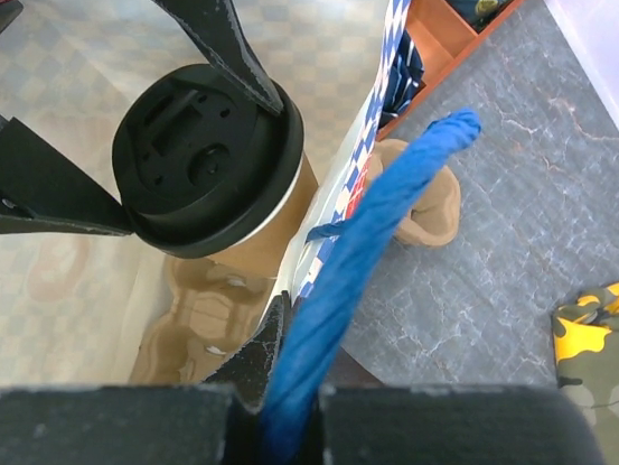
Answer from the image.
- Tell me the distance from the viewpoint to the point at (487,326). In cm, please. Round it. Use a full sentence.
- From the lens, the point at (487,326) is about 48 cm away.
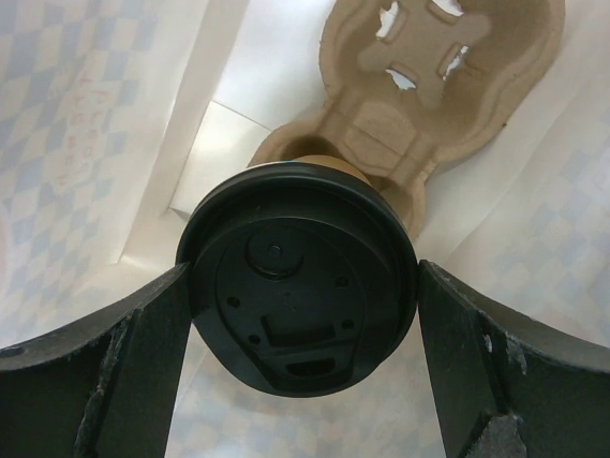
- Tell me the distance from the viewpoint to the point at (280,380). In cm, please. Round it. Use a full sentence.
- From the lens, the point at (280,380) is about 16 cm away.
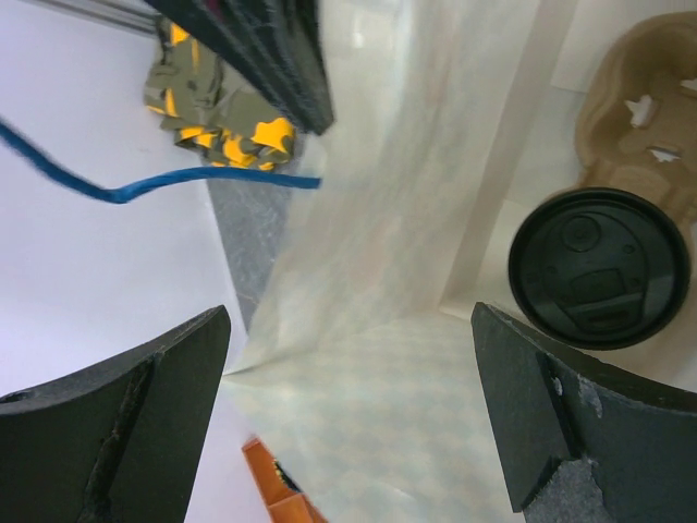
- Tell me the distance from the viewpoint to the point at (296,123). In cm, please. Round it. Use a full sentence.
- From the lens, the point at (296,123) is about 14 cm away.
